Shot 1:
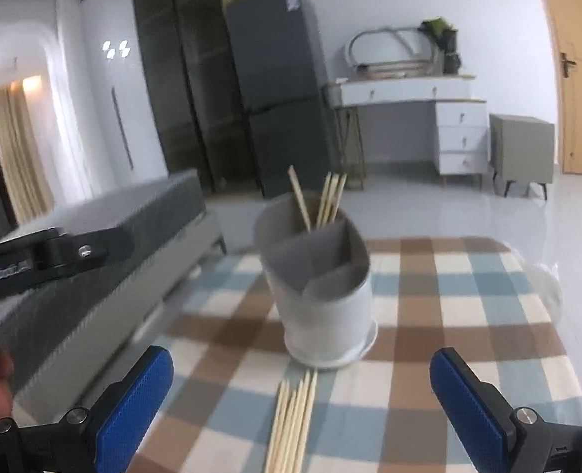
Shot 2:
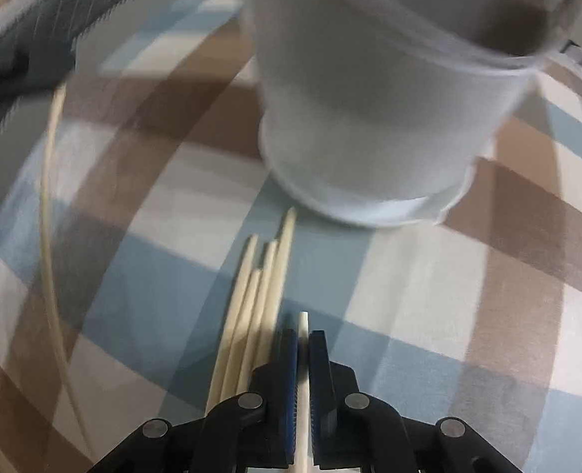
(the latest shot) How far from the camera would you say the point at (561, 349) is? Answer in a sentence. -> It's 0.1 m away.
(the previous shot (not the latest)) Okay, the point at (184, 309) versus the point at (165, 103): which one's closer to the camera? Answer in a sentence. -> The nearer one is the point at (184, 309).
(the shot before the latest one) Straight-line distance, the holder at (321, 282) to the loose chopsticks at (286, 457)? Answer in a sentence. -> It comes to 0.2 m.
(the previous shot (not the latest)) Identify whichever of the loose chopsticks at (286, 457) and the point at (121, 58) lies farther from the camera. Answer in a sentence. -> It would be the point at (121, 58).
